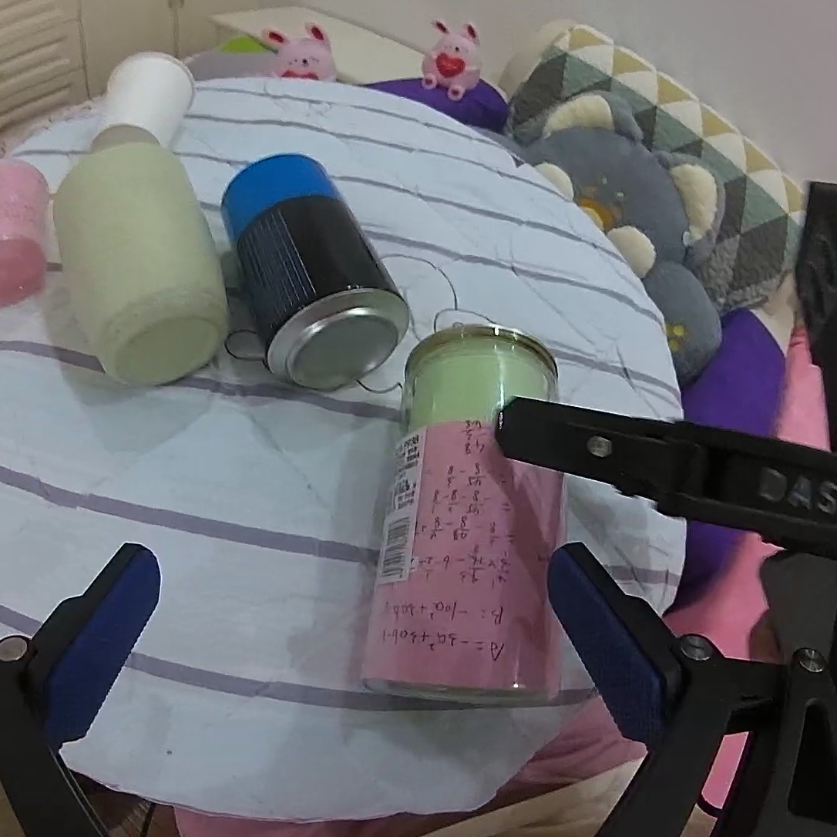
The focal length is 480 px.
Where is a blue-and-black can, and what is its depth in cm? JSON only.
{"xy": [315, 275], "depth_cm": 18.2}
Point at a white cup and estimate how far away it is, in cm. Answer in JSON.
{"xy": [149, 98], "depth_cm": 25.3}
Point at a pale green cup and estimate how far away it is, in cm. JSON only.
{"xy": [146, 267], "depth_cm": 17.2}
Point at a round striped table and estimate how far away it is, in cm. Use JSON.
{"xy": [53, 445], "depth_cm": 18.5}
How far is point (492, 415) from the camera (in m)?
0.152
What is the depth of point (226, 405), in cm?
21.1
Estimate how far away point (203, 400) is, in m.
0.210
